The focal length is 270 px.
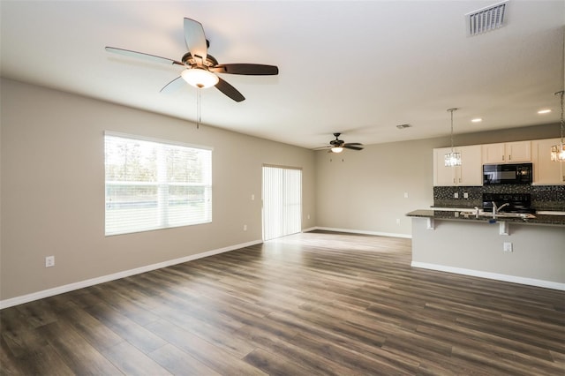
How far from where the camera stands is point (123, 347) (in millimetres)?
2270

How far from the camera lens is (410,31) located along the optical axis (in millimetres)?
2205

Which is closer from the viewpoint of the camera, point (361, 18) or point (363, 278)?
point (361, 18)

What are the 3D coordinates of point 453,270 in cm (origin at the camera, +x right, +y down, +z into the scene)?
(270, 131, 421)

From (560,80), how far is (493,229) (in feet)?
6.72

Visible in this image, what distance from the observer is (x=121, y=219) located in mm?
4102

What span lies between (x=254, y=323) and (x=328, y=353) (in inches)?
32.1

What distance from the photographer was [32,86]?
328 centimetres

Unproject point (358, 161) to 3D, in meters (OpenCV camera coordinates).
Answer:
(2.28, -0.78, 7.95)

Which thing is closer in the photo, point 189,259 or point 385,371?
point 385,371

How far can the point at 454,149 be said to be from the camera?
6074mm

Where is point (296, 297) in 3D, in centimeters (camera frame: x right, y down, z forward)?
(17, 134, 325)

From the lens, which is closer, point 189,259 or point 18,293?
point 18,293

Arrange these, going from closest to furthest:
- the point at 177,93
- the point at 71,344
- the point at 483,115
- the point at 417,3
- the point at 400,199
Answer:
1. the point at 417,3
2. the point at 71,344
3. the point at 177,93
4. the point at 483,115
5. the point at 400,199

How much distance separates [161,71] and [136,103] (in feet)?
4.52

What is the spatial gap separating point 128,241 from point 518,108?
6521 millimetres

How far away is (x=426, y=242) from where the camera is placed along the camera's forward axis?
4.45 m

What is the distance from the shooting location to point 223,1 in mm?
1855

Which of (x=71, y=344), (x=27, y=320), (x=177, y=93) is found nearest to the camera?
(x=71, y=344)

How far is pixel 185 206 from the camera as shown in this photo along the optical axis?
504 cm

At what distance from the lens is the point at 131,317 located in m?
2.79

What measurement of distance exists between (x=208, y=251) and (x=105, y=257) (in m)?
1.87

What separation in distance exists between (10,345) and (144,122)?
10.5 ft
